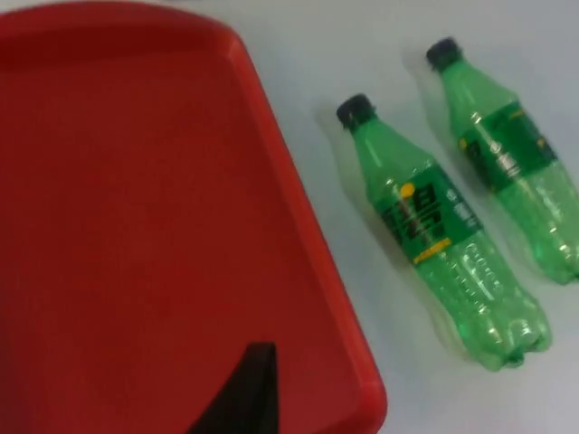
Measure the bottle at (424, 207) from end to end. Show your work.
Actual span ~ 23.3 cm
Endpoints: (353, 98), (523, 359)
Apparent span = sqrt((523 - 353)**2 + (359 - 98)**2) = 311 px
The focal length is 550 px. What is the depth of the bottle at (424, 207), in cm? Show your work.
Depth = focal length * actual span / apparent span = 550 * 23.3 / 311 = 41.2 cm
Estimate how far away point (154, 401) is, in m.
0.353
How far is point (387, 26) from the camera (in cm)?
52.5
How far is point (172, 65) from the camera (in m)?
0.439
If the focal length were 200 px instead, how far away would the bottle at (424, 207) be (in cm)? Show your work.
Depth = focal length * actual span / apparent span = 200 * 23.3 / 311 = 15.0 cm
